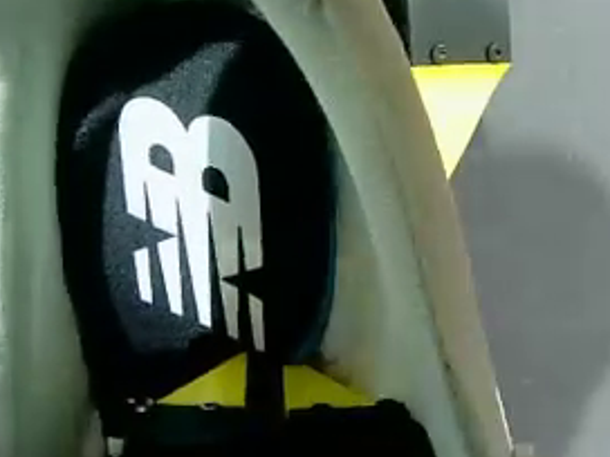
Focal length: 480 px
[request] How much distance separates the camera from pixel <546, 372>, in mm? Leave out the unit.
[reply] 144
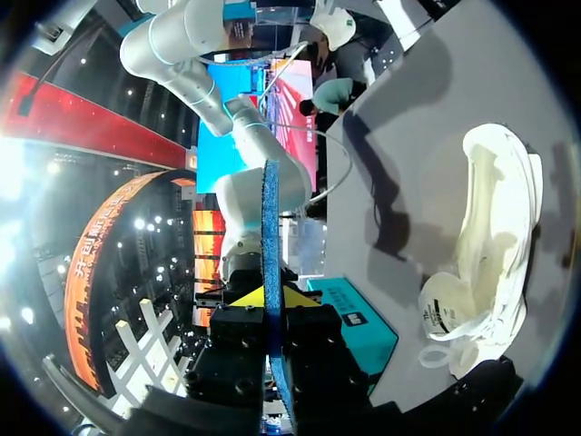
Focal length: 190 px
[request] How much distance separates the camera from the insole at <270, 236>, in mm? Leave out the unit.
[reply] 90
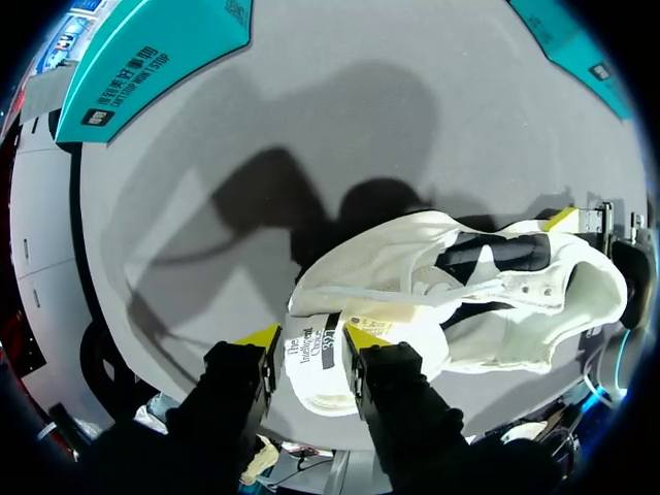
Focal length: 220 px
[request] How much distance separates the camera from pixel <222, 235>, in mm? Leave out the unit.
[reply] 212
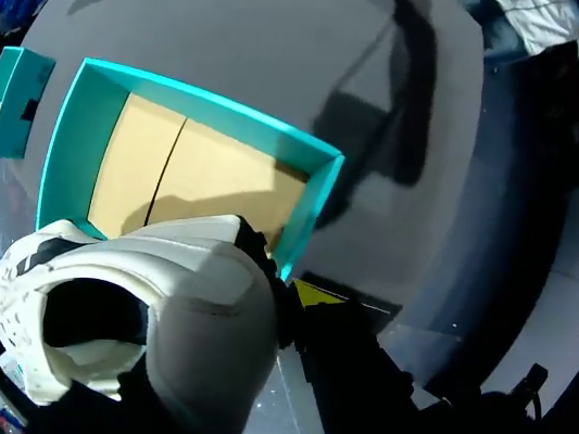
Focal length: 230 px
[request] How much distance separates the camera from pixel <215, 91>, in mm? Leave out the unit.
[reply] 312
